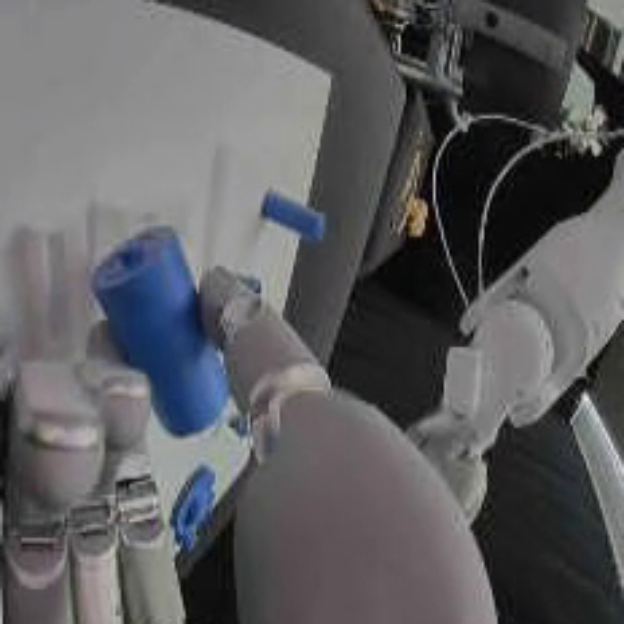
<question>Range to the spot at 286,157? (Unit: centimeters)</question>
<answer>26.8 cm</answer>
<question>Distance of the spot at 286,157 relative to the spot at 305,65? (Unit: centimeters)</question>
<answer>5.7 cm</answer>
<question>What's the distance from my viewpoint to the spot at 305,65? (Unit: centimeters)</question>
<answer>25.7 cm</answer>
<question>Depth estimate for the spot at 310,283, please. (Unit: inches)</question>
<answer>17.7 in</answer>
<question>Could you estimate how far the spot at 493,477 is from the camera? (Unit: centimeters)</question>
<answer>152.2 cm</answer>
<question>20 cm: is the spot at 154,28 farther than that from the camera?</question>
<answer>no</answer>
